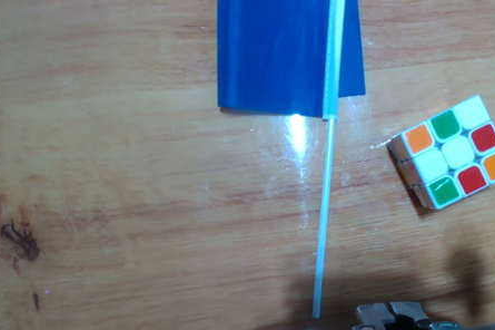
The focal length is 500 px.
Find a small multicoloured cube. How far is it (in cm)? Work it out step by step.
Location: (448, 152)
Endpoints: (432, 118), (470, 195)
Size in pixels = sqrt((470 - 432)^2 + (195 - 118)^2) = 86 px
True size: about 5.4 cm
Depth = focal length * true size / size in pixels = 500 * 5.4 / 86 = 31.4 cm
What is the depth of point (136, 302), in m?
0.381
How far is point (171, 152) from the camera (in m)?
0.376
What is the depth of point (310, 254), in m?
0.379
